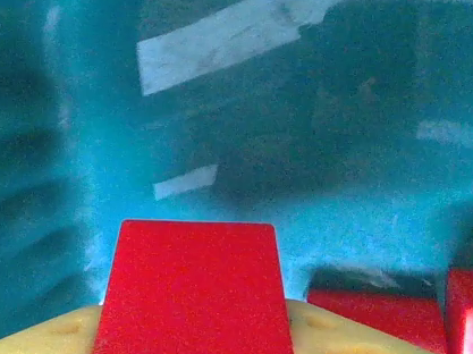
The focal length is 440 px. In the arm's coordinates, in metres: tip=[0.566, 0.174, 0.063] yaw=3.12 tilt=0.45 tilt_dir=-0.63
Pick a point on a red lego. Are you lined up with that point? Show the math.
Red lego: pixel (196, 322)
Going straight down, the gripper lands at: (234, 259)
Offset right in the picture: about 0.008 m, ignoring height (the point only appears left of the landing spot because of the viewpoint)
Offset up in the picture: about 0.011 m, ignoring height (the point only appears below the landing spot because of the viewpoint)
Picture right, in the arm's axes = (cos(yaw), sin(yaw)) = (cos(3.12), sin(3.12)) = (-1.000, 0.022)
Picture up, in the arm's axes = (-sin(yaw), cos(yaw)) = (-0.022, -1.000)
Move = offset right * picture right + offset up * picture up = 0.008 * (-1.000, 0.022) + 0.011 * (-0.022, -1.000) = (-0.008, -0.011) m
New position = tip + move = (0.566, 0.174) + (-0.008, -0.011) = (0.558, 0.163) m
Length of the move = sqrt((-0.008)^2 + (-0.011)^2) = 0.014 m
Lined up (within 0.02 m)? 0.014 < 0.02, so yes
